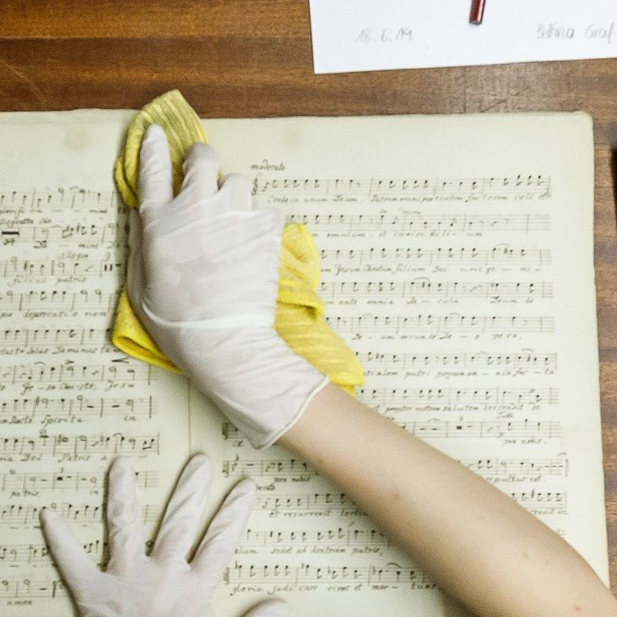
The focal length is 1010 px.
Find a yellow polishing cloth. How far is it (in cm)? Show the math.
Pixel: (292, 260)
Edges: (129, 124), (350, 392)
Size in pixels = √((350 − 129)² + (392 − 124)²) = 347 px
Real size ≈ 21.2 cm
Distance = focal length × real size / size in pixels = 1010 × 21.2 / 347 = 61.7 cm
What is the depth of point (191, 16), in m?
0.634
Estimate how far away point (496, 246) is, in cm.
62.4
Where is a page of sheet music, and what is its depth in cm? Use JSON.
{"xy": [431, 342], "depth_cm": 62.0}
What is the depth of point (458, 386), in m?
0.618
